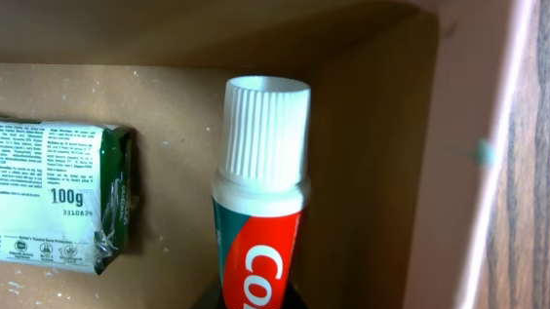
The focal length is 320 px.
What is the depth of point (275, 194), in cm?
6.2
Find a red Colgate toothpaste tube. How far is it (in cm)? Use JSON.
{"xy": [260, 225], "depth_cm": 6.2}
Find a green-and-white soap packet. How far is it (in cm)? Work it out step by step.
Location: (24, 190)
Edge pixels: (25, 262), (36, 123)
Apparent size = sqrt((36 - 25)^2 + (262 - 123)^2) = 139 px
True size: about 4.7 cm
Distance from the camera = focal length * true size / apparent size = 320 * 4.7 / 139 = 10.8 cm
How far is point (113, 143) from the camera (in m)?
0.104
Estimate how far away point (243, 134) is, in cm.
6.0
